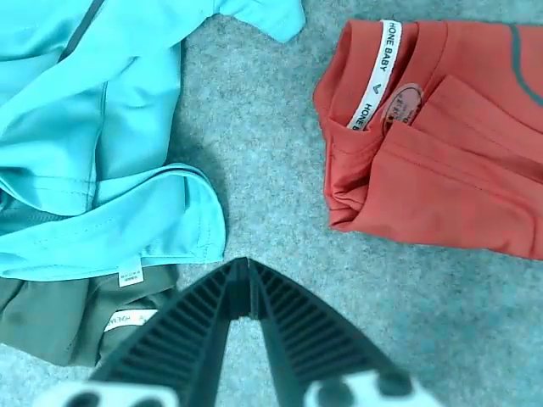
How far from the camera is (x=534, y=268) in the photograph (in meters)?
0.249

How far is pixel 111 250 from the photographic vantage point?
0.702ft

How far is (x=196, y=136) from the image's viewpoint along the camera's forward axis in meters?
0.246

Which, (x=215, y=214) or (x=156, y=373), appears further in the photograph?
(x=215, y=214)

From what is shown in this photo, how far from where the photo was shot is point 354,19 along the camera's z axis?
0.232 m

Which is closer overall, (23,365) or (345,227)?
(345,227)

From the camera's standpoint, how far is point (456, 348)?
26.0 centimetres

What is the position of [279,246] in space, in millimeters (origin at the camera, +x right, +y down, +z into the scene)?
(6, 28, 256)

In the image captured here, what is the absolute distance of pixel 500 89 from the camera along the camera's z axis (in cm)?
23.1

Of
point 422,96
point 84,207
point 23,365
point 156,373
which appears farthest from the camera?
point 23,365

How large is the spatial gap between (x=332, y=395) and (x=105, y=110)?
0.209 metres

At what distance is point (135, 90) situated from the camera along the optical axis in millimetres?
224

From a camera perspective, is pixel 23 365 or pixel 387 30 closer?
pixel 387 30

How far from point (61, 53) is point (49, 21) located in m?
0.018

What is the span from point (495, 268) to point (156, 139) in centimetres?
22.9

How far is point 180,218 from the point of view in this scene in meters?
0.244

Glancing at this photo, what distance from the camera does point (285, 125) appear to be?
24.3cm

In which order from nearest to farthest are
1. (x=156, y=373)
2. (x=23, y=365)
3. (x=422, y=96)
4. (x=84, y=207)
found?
(x=156, y=373), (x=84, y=207), (x=422, y=96), (x=23, y=365)

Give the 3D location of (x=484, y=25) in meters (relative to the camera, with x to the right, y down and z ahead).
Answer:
(0.125, -0.105, 0.223)

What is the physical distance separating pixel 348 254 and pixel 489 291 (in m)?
0.096

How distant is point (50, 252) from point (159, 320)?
5.24 inches

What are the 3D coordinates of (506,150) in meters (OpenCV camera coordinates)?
(0.146, -0.034, 0.239)

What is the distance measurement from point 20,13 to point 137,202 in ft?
0.462
